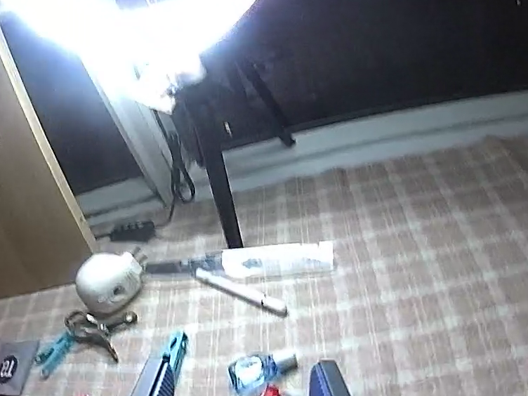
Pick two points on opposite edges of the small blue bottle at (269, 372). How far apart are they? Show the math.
Physical size: about 5.8 cm
Opposite edges: (229, 383), (297, 366)
Apparent size = sqrt((297 - 229)^2 + (383 - 366)^2) = 70 px
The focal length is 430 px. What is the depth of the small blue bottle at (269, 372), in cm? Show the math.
Distance from the camera = focal length * physical size / apparent size = 430 * 5.8 / 70 = 35.6 cm
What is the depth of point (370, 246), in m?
0.41
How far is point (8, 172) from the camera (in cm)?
43.9
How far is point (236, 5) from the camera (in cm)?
29.0
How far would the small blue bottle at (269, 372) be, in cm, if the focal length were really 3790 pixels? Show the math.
Distance from the camera = focal length * physical size / apparent size = 3790 * 5.8 / 70 = 314.0 cm
